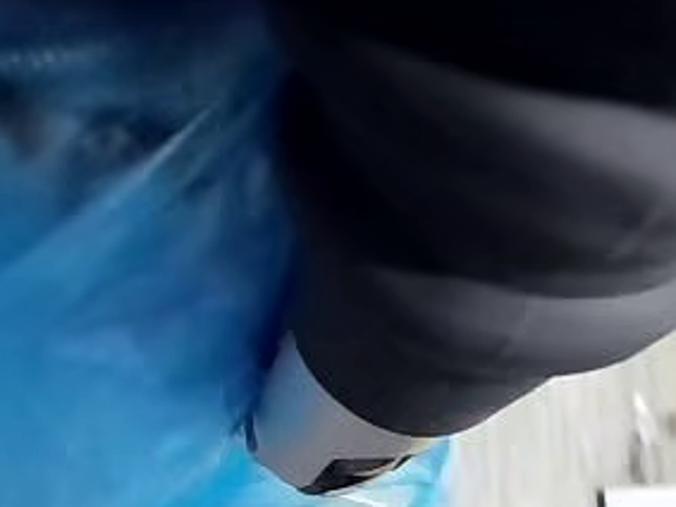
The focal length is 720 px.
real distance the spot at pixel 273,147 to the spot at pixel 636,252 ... 0.04 m.
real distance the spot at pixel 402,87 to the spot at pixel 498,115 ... 0.01 m.
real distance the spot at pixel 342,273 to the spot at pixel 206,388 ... 0.05 m.
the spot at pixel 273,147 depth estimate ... 0.09 m.
